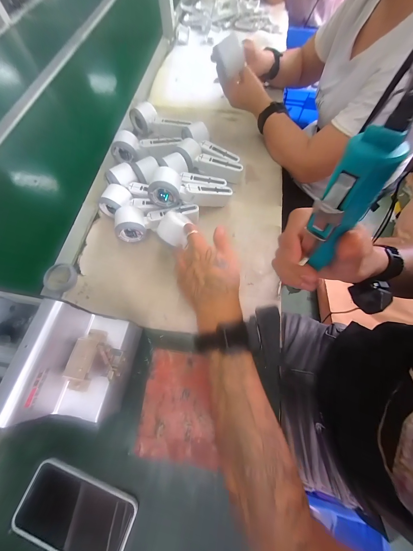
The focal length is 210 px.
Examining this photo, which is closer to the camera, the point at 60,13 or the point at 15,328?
the point at 15,328

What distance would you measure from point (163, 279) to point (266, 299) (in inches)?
7.73

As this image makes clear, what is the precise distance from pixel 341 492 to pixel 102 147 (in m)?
2.307

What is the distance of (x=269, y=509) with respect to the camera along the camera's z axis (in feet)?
0.584

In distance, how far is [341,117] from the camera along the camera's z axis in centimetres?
40.2

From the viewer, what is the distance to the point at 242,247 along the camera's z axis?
0.418 m

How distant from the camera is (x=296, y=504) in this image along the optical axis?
180mm

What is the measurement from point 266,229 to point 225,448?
371 mm

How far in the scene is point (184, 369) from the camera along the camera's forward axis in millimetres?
306

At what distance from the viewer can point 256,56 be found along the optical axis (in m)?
0.499

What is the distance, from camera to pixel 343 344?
17.08 inches

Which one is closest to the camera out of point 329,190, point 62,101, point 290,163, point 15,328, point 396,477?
point 329,190

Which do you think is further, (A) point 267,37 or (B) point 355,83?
(A) point 267,37

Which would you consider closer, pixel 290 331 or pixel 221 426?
pixel 221 426

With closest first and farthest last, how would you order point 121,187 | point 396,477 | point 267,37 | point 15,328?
point 396,477 → point 15,328 → point 121,187 → point 267,37

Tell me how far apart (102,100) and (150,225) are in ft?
5.874

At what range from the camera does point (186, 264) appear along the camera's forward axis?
28.0cm

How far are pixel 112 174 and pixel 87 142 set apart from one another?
1.674m

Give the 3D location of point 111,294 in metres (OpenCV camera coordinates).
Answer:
(-0.178, 0.036, 0.388)

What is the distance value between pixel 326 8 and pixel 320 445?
1.594 metres

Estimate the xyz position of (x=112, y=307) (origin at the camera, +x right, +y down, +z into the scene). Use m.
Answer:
(-0.171, 0.059, 0.377)

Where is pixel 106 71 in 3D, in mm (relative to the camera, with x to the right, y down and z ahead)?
(-726, -1473, 1498)

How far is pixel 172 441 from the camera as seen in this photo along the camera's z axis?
0.269 metres
